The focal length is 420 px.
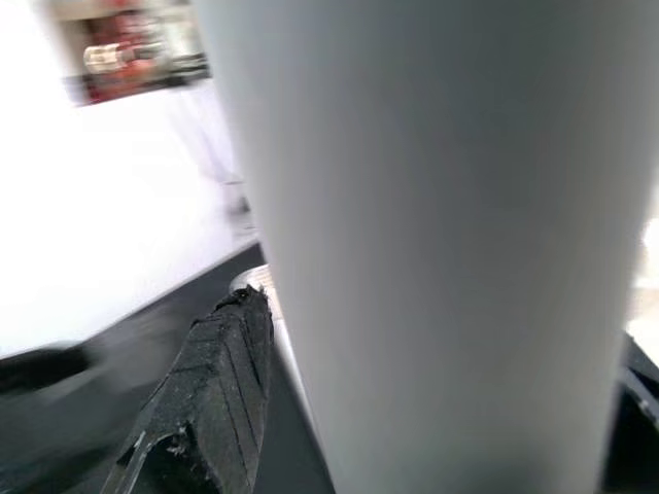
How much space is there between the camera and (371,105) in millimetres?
41

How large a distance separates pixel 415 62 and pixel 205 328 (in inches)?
2.23

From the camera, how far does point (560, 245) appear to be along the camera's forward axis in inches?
1.78

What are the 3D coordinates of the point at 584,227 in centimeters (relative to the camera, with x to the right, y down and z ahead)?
(2.8, -0.2, 4.6)

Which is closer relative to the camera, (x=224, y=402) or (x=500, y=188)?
(x=500, y=188)

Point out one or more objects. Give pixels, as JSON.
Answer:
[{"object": "leg", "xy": [432, 237]}]

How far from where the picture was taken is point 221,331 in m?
0.07

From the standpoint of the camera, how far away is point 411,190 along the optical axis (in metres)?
0.04

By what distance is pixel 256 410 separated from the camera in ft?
0.24

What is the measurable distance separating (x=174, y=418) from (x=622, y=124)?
0.234 ft

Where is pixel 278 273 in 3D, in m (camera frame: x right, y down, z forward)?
(-0.008, 0.005, 0.061)

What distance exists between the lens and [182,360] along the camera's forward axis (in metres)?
0.07

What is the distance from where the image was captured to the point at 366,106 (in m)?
0.04

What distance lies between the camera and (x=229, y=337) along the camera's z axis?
70 millimetres

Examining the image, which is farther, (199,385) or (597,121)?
(199,385)
